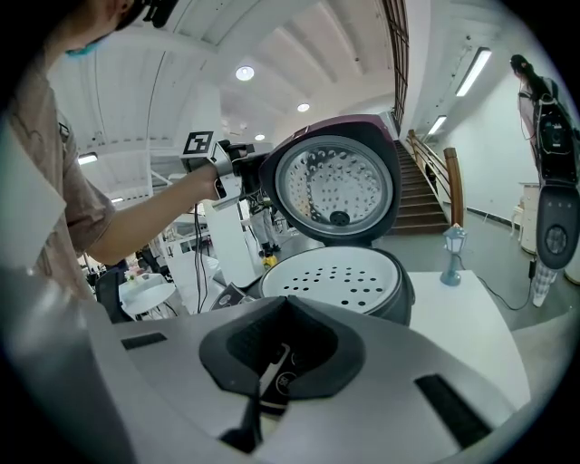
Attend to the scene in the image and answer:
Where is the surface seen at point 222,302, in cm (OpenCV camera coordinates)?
(-8.9, 9.7, 16.0)

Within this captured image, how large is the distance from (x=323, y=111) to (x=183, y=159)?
7.96 m

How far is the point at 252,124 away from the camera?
19.573 ft

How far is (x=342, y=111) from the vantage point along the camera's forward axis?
5.07 m

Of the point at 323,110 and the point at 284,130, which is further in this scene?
the point at 284,130

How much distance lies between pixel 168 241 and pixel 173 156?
0.87 meters

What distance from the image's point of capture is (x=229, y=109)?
177.36 inches

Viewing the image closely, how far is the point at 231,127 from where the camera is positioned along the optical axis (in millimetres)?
5548

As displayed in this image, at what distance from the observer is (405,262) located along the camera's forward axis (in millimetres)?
1327

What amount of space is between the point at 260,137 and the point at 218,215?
759.1 cm

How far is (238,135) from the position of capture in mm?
6210

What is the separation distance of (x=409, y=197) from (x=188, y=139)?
3.38m

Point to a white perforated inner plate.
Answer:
(335, 282)

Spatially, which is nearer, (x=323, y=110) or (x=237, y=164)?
(x=237, y=164)

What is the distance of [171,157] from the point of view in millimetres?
1056

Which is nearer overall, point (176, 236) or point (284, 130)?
point (176, 236)

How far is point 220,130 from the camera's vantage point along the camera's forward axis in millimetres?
1106

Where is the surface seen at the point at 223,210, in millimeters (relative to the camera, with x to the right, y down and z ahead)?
(-607, -175, 1178)
